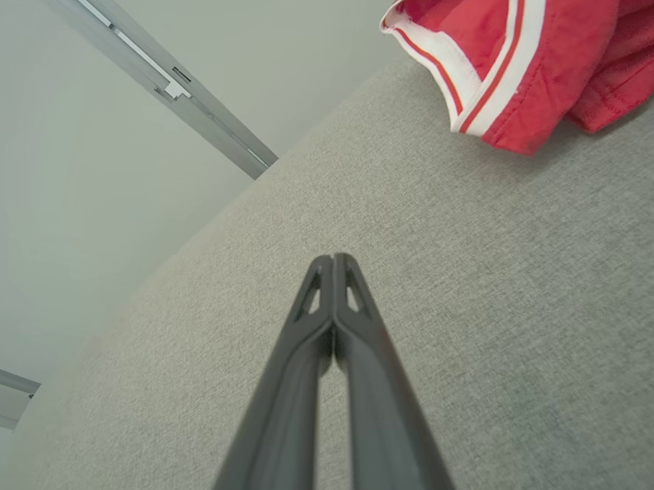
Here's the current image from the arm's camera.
The distance separating the surface at (625, 175) and the surface at (181, 5) is roughly 0.666 m.
The distance between the lens and the surface at (497, 69) is 0.180 m.
Of the surface at (7, 140) and the surface at (537, 387), the camera is closer to the surface at (537, 387).
The surface at (380, 348) has a depth from the camera of 0.072 m.
The image puts the surface at (625, 175) at a depth of 0.157 m.
When the surface at (577, 457) and the surface at (181, 5) are compared by camera distance, the farther is the surface at (181, 5).
